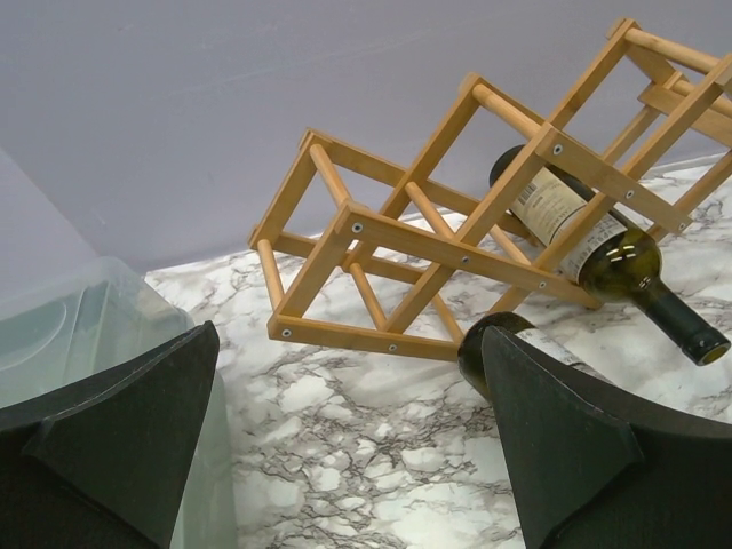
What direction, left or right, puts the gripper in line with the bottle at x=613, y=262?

right

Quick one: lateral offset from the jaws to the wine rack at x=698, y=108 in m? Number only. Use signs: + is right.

+0.258

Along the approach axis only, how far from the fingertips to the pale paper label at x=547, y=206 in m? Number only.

0.266

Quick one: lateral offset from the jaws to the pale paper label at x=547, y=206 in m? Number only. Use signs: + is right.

+0.187

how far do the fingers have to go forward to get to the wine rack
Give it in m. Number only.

0.236

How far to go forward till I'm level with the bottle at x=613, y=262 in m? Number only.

0.184

